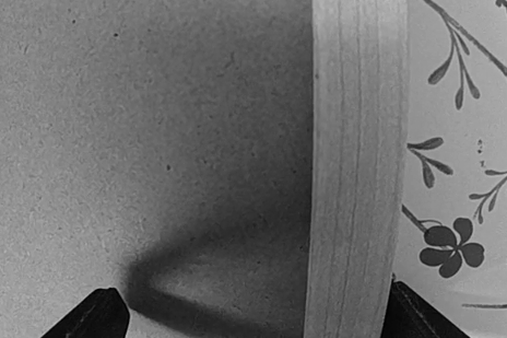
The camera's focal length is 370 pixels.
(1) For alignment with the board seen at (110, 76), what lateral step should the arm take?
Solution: Left: 3.9 centimeters
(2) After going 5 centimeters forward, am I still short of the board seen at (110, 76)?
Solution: No
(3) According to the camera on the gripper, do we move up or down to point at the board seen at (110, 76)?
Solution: Up
